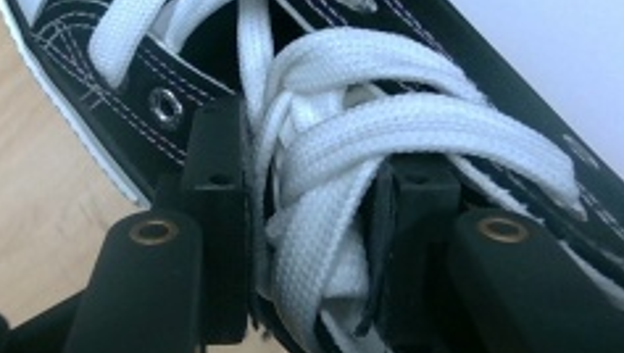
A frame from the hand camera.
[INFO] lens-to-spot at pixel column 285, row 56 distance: 107mm.
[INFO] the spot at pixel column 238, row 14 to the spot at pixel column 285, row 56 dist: 21mm.
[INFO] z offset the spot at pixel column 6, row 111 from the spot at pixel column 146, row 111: 259mm.
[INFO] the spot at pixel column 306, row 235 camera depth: 97mm.
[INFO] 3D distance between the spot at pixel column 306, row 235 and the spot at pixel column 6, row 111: 362mm.
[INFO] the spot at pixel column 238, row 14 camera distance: 120mm.
